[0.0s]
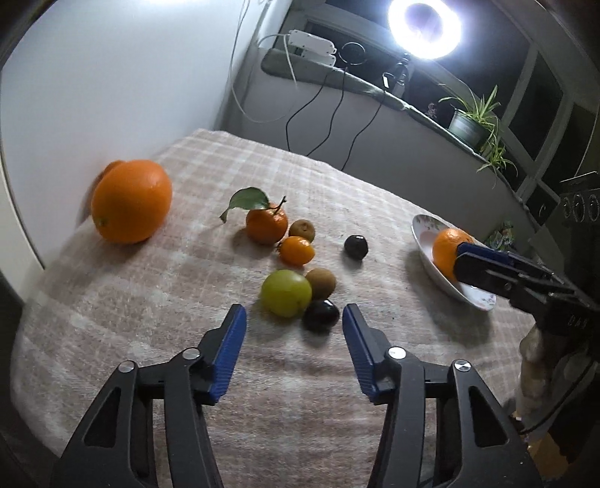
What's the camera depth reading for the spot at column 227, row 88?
45.9cm.

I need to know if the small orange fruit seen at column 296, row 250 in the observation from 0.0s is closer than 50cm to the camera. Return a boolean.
True

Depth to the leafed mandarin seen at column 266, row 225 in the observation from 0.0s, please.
19.2cm.

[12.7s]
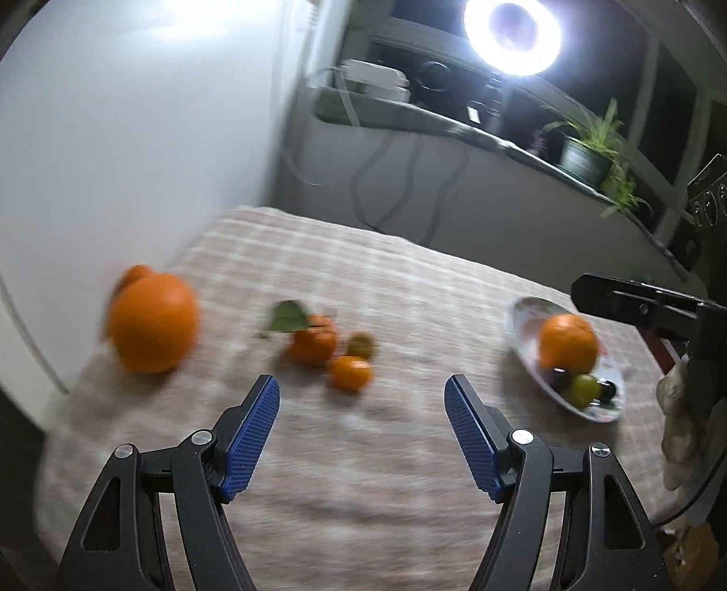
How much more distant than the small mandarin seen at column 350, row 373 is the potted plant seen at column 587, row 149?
34.9cm.

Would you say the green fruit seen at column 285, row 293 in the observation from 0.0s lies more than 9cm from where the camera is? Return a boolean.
True

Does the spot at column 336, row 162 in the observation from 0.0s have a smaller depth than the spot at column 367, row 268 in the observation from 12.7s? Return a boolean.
False

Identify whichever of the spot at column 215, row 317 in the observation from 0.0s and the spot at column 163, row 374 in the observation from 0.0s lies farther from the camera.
The spot at column 215, row 317 in the observation from 0.0s.

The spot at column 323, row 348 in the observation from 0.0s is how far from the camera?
15.1cm.

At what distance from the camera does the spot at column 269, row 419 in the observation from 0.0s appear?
10.5cm.

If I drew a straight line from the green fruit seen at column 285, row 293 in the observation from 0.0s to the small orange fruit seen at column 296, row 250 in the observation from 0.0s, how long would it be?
5.3cm.

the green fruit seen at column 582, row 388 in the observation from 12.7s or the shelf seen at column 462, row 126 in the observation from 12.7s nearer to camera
The green fruit.

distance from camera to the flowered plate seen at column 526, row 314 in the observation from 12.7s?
29.5cm.

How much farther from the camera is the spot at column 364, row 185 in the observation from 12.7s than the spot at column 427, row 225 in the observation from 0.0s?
30.1cm.

